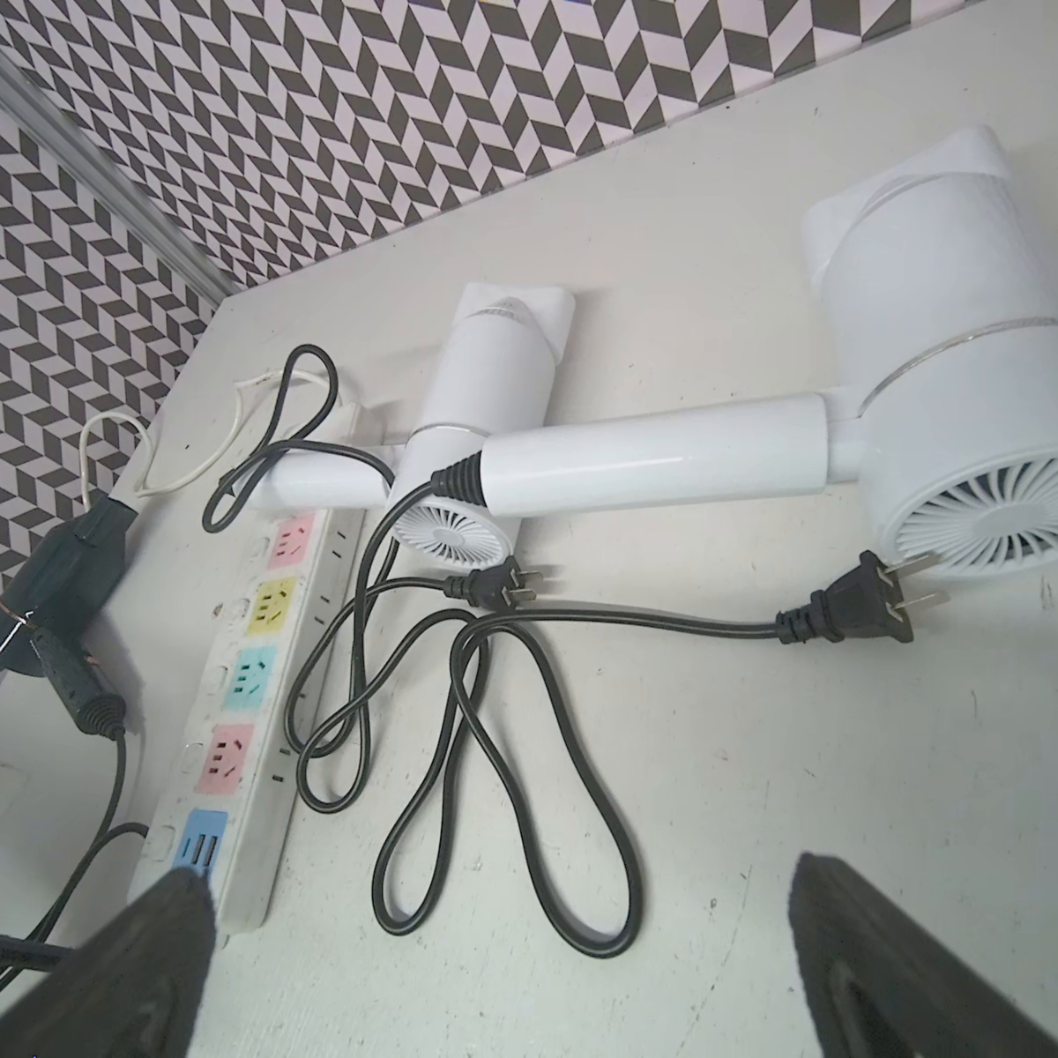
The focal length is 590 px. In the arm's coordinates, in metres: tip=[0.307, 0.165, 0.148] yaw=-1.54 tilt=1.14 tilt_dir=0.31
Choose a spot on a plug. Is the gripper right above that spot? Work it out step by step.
Plug: at (866, 607)
Going straight down, the gripper lands at: (690, 938)
Gap right in the picture ≈ 0.078 m
Gap up in the picture ≈ 0.084 m
Picture right, in the arm's axes = (cos(yaw), sin(yaw)) = (cos(-1.54), sin(-1.54)) = (0.031, -1.000)
Picture up, in the arm's axes = (-sin(yaw), cos(yaw)) = (1.000, 0.031)
Move = gap right × picture right + gap up × picture up = 0.078 × (0.031, -1.000) + 0.084 × (1.000, 0.031) = (0.086, -0.075) m
Target = tip + move = (0.307, 0.165) + (0.086, -0.075) = (0.393, 0.090) m
Distance to move = √(0.086² + (-0.075)²) = 0.114 m
Lined up (within 0.02 m)? 0.114 ≥ 0.02, so no
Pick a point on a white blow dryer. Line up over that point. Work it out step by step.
White blow dryer: at (989, 431)
Going straight down, the gripper lands at: (690, 938)
Gap right in the picture ≈ 0.115 m
Gap up in the picture ≈ 0.105 m
Picture right, in the arm's axes = (cos(yaw), sin(yaw)) = (cos(-1.54), sin(-1.54)) = (0.031, -1.000)
Picture up, in the arm's axes = (-sin(yaw), cos(yaw)) = (1.000, 0.031)
Move = gap right × picture right + gap up × picture up = 0.115 × (0.031, -1.000) + 0.105 × (1.000, 0.031) = (0.109, -0.112) m
Target = tip + move = (0.307, 0.165) + (0.109, -0.112) = (0.416, 0.053) m
Distance to move = √(0.109² + (-0.112)²) = 0.156 m
Lined up before the move (within 0.02 m)? 0.156 ≥ 0.02, so no
